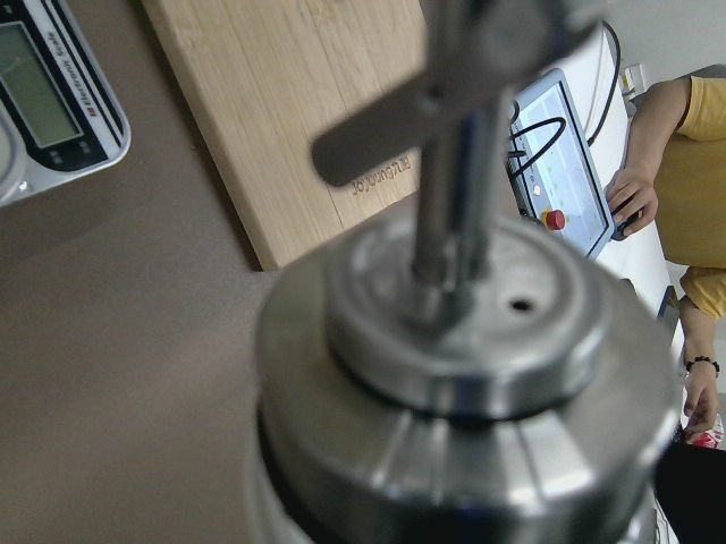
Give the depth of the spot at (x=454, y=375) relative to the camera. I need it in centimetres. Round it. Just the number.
10

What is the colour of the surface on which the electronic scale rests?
Brownish grey

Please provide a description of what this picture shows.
A blurred, cylindrical metal object with a rod on top dominates the foreground, with a wooden board and an electronic scale behind it, while a person in a yellow shirt holds a control device with a screen and a red button.

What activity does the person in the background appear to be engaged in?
Operating a tablet-like control device

